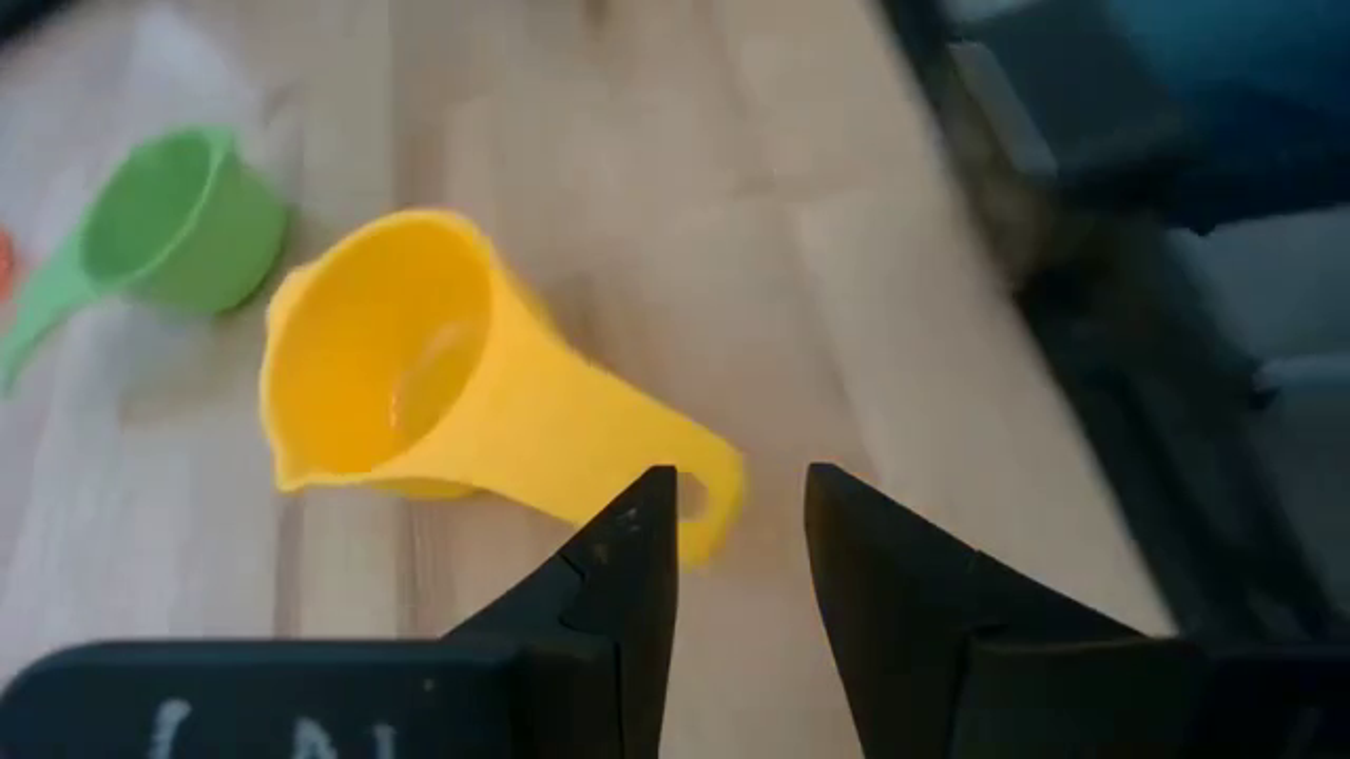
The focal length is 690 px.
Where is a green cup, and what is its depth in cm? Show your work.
Location: (129, 245)
Edges: (24, 287), (275, 192)
Size in pixels = √((275 - 24)² + (287 - 192)²) = 268 px
True size ≈ 10.5 cm
Depth = focal length · true size / size in pixels = 690 · 10.5 / 268 = 27.0 cm
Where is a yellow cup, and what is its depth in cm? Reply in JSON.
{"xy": [452, 414], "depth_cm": 14.9}
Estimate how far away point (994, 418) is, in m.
0.157
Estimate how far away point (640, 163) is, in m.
0.225
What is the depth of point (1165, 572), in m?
0.135
